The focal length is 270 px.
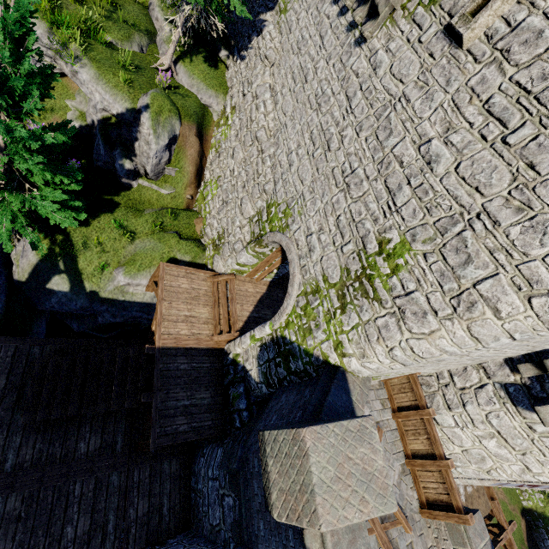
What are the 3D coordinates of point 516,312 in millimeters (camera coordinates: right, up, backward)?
(3645, -574, -4129)

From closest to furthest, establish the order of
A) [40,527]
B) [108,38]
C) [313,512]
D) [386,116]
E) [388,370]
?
[313,512] → [388,370] → [386,116] → [40,527] → [108,38]

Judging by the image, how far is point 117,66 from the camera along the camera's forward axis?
426 inches

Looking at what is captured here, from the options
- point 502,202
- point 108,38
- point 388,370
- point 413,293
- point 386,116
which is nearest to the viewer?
point 502,202

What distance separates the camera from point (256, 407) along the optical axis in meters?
9.11

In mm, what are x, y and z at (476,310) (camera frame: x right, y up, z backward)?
(3294, -595, -4477)

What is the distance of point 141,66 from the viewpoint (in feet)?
39.3

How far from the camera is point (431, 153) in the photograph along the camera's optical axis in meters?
5.50

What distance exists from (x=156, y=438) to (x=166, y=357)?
2.30m

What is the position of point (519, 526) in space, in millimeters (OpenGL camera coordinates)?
(23657, -24320, -26516)

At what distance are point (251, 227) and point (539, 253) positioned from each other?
855cm

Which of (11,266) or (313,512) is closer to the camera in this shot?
(313,512)

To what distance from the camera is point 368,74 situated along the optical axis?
728cm

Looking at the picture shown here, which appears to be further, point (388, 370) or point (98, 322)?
point (98, 322)

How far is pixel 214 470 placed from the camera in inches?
336

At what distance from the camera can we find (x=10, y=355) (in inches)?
328

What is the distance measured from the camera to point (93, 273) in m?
10.9

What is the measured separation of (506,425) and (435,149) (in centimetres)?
776

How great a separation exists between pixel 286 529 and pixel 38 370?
8.30 metres

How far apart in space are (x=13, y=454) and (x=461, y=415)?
1285 centimetres

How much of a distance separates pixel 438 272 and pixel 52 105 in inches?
589

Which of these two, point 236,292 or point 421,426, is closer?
point 421,426

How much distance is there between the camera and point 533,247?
402 cm
